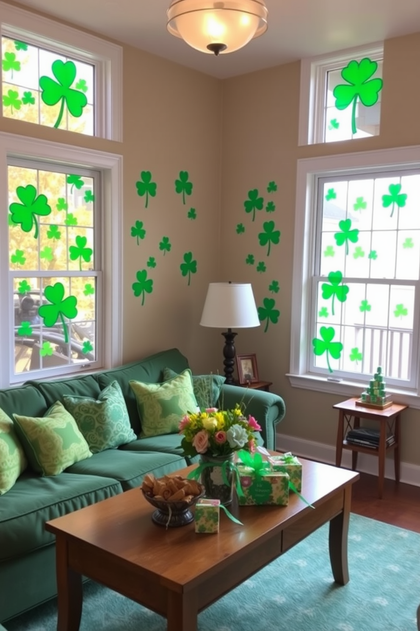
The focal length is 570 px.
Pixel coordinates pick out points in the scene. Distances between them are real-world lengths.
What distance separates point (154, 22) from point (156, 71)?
624mm

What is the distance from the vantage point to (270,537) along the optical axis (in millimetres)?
2084

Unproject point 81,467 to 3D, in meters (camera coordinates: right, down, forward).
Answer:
(-0.65, 0.77, 2.92)

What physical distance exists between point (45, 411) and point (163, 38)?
8.33ft

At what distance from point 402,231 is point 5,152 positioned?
2631 millimetres

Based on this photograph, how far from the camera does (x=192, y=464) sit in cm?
314

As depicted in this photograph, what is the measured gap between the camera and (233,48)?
2.23m

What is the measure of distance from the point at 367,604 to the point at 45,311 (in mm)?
2484

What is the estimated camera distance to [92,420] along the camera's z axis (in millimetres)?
3189

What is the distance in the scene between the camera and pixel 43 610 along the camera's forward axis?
2475mm

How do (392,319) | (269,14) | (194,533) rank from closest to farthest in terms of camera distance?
(194,533) → (269,14) → (392,319)

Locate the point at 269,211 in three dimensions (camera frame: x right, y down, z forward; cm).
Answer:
(48, -82, 455)

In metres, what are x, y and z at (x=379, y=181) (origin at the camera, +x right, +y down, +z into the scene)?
(1.20, -0.95, 4.07)

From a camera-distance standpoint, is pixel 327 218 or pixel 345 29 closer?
pixel 345 29

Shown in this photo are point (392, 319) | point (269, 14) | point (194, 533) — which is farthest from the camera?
point (392, 319)

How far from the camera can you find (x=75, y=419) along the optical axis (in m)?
3.17

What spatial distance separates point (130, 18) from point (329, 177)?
69.4 inches

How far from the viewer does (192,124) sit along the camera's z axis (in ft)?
14.8

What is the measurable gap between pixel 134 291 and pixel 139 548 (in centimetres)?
248

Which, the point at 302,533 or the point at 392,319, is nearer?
the point at 302,533

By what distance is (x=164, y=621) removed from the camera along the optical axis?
241cm

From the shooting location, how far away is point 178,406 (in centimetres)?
357

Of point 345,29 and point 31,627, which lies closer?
point 31,627
